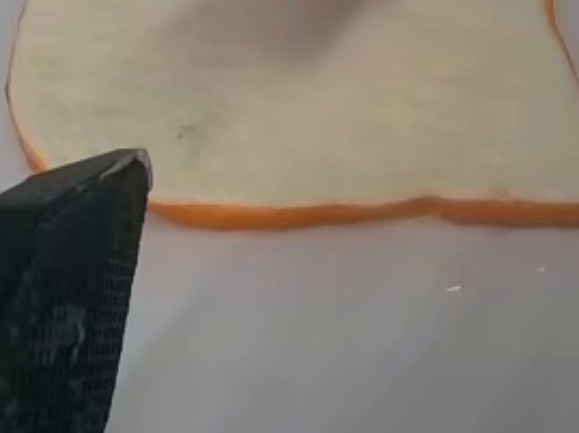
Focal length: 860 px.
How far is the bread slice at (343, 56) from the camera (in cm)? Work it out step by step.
Physical span ≈ 13.4 cm
Endpoints: (11, 56), (567, 56)
Span in the image = 567 − 11 = 556 px
Distance = focal length × physical span / span in the image = 860 × 13.4 / 556 = 20.7 cm
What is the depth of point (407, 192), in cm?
18.5
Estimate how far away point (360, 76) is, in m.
0.204
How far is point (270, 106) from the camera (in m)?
0.197
